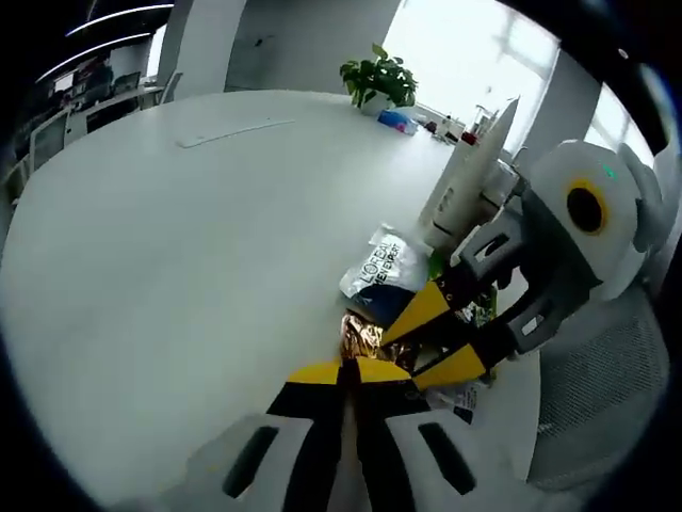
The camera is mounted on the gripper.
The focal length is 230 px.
Q: Quick one: depth of the spot at x=404, y=384? Give it in centimeters.
A: 7.4
Q: Find which of the spot at x=211, y=206 and the spot at x=326, y=72 lies farther from the camera.
A: spot at x=326, y=72
Q: Which is farther out, the spot at x=441, y=349 or the spot at x=294, y=209?
A: spot at x=294, y=209
Q: Along the viewing direction, how far away is the spot at x=351, y=442? Give it in centimeters.
A: 9.4
Q: Kindly provide the distance between the spot at x=294, y=209 and the spot at x=351, y=442. Give it in centimeters.
A: 20.5
Q: please estimate depth for the spot at x=340, y=81
Give it in centimeters.
A: 206.3
